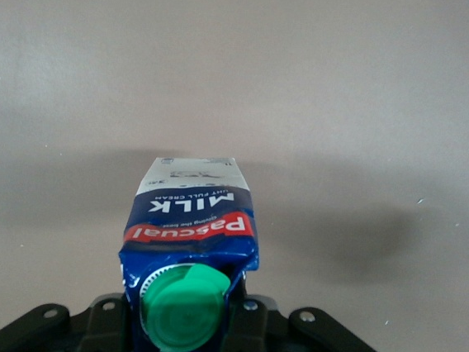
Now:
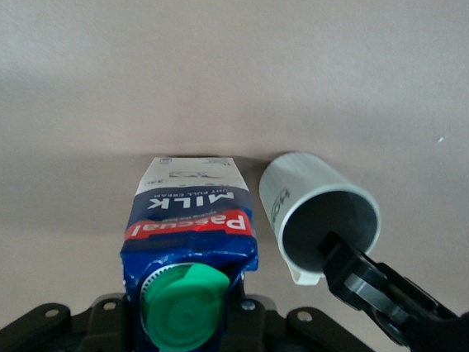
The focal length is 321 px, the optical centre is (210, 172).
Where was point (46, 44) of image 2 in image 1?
[128, 118]
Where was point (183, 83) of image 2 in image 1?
[227, 150]
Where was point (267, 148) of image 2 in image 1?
[288, 202]
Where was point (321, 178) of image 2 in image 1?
moved
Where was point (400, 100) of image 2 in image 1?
[389, 169]
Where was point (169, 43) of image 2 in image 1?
[219, 121]
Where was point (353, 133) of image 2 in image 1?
[354, 193]
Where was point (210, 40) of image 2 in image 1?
[249, 121]
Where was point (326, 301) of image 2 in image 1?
hidden
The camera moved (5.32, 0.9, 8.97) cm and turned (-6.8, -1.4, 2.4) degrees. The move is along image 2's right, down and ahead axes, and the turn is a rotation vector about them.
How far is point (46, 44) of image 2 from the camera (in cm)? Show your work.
In image 1: (128, 118)
Lens distortion: small
Without the rotation = (128, 118) rotated by (6.8, 1.4, -2.4) degrees = (131, 82)
Shift in x = 131 - 46 = 85 px
Pixels from centre = 131 - 210 = -79 px
Depth = (focal length * move right - pixels from centre * move ahead) / shift = (321 * 5.32 - (-79) * 8.97) / 85 = (1707.72 - (-708.63)) / 85 = 2416.35 / 85 = 28.4 cm
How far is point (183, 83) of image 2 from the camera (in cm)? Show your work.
In image 1: (227, 150)
Lens distortion: small
Without the rotation = (227, 150) rotated by (6.8, 1.4, -2.4) degrees = (233, 110)
Shift in x = 233 - 183 = 50 px
Pixels from centre = 233 - 210 = 23 px
Depth = (focal length * move right - pixels from centre * move ahead) / shift = (321 * 5.32 - 23 * 8.97) / 50 = (1707.72 - 206.31) / 50 = 1501.41 / 50 = 30.0 cm
